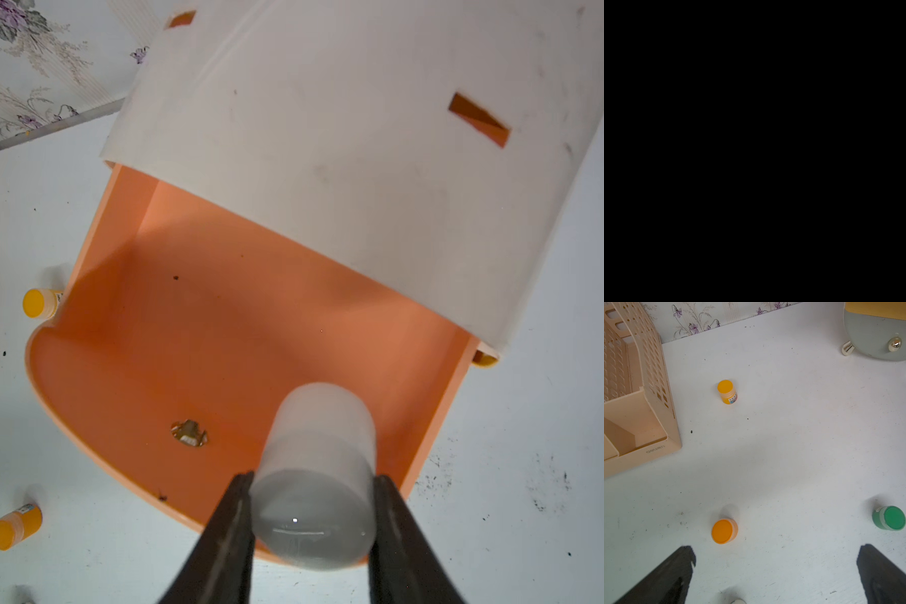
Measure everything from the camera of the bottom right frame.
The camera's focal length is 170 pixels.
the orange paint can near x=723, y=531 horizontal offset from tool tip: 0.078 m left.
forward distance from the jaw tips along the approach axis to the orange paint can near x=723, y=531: 0.120 m.
